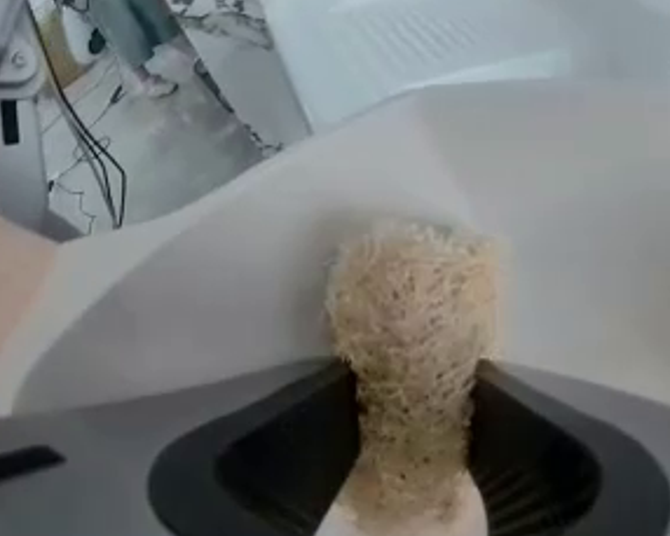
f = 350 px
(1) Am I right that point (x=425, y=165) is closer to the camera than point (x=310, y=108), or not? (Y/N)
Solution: Y.
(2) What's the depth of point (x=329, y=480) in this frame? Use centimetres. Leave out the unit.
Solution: 9.9
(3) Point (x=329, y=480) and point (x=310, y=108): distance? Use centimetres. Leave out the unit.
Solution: 23.9
